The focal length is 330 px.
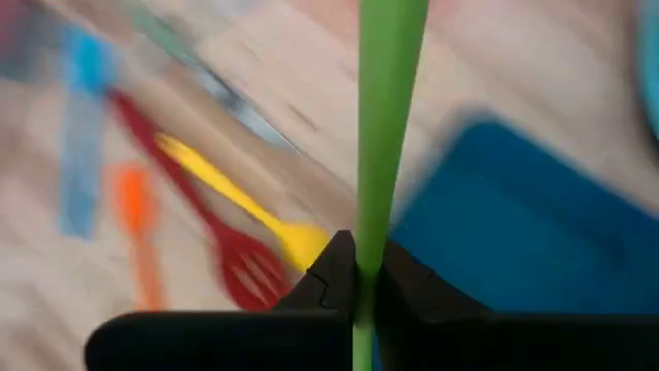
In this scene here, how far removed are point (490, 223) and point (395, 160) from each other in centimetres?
23.7

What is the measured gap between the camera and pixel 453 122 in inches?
10.82

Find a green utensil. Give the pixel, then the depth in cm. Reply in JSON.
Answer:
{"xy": [389, 113], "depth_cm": 5.7}

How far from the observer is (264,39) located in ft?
0.998

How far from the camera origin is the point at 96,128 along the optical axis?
0.332 metres

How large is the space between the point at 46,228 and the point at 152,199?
0.417ft

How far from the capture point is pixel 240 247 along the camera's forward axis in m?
0.291

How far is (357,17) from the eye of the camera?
11.39 inches

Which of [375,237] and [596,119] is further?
[596,119]

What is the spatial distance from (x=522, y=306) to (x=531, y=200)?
84 mm

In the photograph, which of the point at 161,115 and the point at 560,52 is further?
the point at 161,115

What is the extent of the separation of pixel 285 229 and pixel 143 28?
24.3 cm

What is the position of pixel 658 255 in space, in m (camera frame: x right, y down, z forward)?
(0.243, 0.050, 0.244)

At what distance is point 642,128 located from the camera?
0.251 meters

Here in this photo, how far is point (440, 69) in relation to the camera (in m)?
0.278

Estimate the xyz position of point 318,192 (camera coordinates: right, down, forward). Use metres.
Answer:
(-0.010, 0.005, 0.293)

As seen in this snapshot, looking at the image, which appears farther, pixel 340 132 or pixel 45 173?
pixel 45 173

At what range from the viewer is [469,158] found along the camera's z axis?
27.2 centimetres
